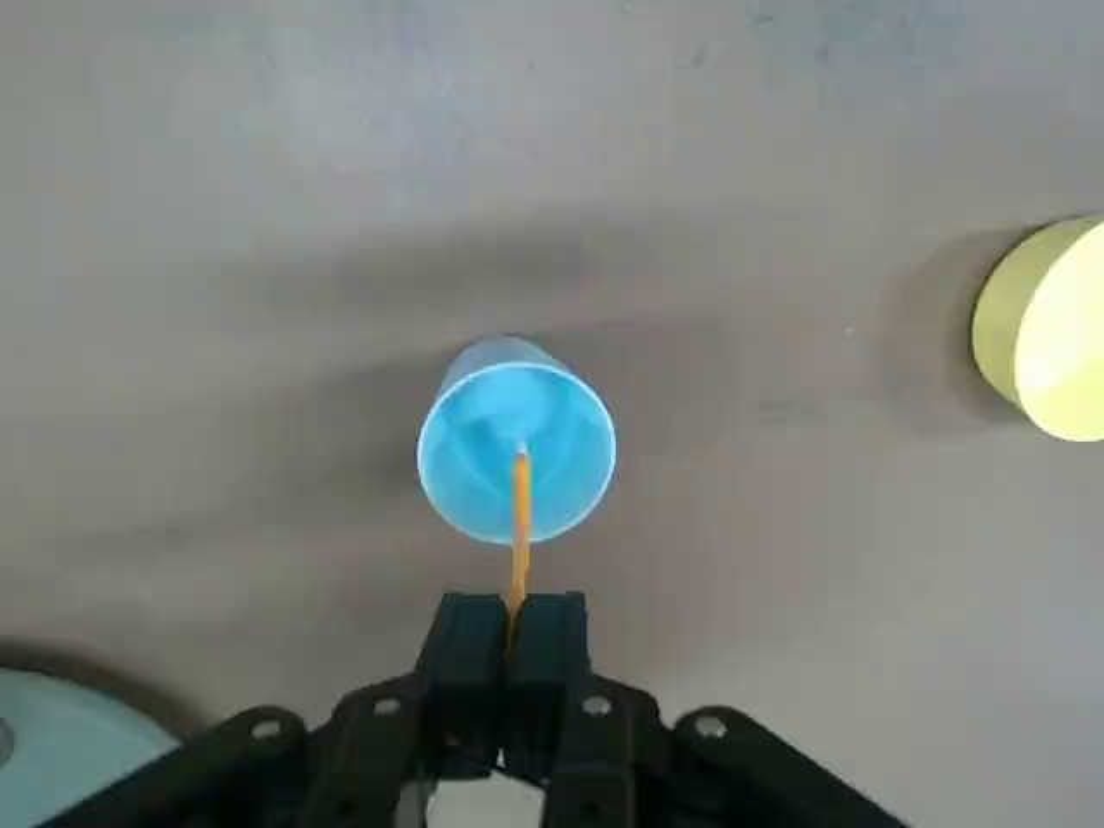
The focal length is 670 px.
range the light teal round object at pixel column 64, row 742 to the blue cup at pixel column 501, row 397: 25.5 centimeters
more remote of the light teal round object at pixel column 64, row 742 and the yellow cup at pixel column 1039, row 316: the yellow cup
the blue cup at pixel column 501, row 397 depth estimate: 32.2 centimeters
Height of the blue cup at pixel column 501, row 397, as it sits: 7.9 centimeters
